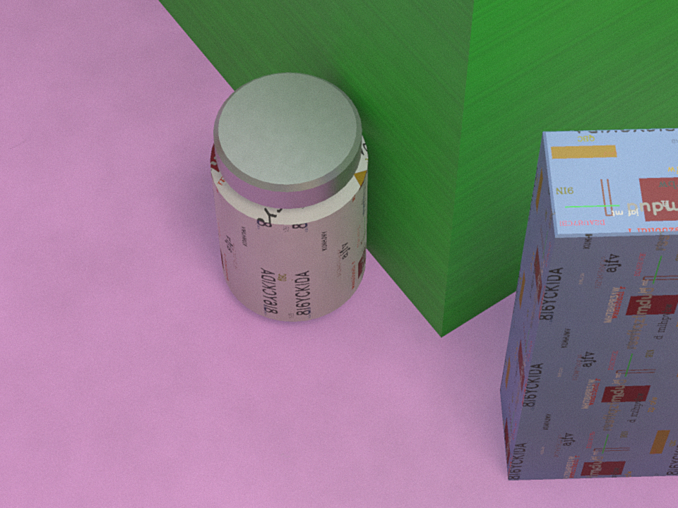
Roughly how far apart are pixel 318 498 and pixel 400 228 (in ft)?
0.363

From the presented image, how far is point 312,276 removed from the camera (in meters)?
0.657

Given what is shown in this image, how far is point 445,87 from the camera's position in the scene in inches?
22.01

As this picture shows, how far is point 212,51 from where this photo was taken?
0.753 m

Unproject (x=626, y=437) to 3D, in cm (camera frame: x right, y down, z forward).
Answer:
(10.7, 6.8, 62.2)

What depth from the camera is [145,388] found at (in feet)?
2.214

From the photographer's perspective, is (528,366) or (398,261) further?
(398,261)

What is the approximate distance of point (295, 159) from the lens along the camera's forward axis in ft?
2.016

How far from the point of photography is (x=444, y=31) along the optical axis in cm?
53.8

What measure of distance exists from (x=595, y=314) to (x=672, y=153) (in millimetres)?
60

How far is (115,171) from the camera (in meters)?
0.732

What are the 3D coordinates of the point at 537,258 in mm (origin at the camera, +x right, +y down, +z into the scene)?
(65, 2, 546)

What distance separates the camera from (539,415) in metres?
0.605

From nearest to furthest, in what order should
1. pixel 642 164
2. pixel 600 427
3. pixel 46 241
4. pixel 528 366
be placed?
pixel 642 164
pixel 528 366
pixel 600 427
pixel 46 241

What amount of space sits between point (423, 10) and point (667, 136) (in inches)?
3.50

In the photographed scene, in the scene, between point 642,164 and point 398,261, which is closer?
point 642,164

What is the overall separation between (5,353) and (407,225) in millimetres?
173
